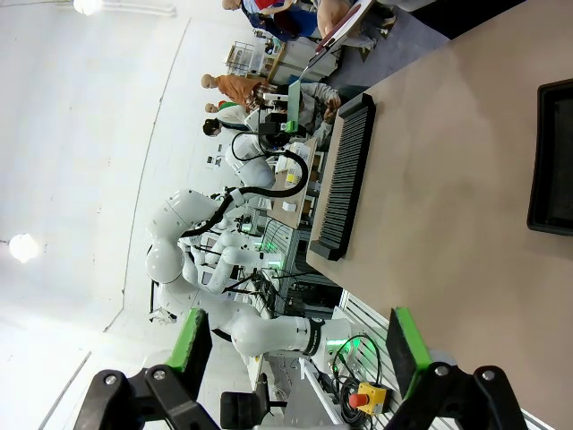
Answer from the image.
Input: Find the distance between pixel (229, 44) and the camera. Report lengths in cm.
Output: About 490 cm.
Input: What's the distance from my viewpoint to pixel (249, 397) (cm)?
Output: About 304 cm.
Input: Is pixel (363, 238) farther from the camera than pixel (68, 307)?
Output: No.
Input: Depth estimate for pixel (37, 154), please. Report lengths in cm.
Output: About 415 cm.
